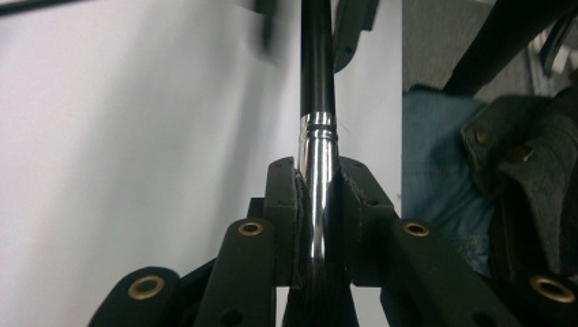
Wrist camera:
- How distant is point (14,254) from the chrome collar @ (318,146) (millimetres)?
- 153 millimetres
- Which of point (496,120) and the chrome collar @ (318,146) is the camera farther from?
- point (496,120)
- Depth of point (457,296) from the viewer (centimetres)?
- 5 centimetres
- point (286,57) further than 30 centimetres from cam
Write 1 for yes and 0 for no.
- 0
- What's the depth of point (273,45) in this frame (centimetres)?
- 19 centimetres
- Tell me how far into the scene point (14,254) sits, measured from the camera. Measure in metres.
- 0.14 metres
